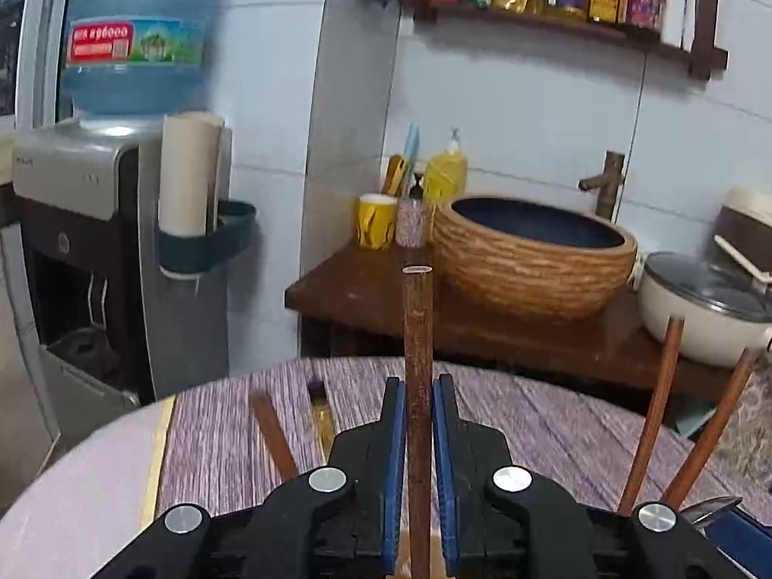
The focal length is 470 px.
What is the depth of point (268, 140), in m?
0.758
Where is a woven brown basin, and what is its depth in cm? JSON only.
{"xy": [517, 256], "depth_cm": 69.1}
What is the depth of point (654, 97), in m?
0.932
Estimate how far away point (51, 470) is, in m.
0.299
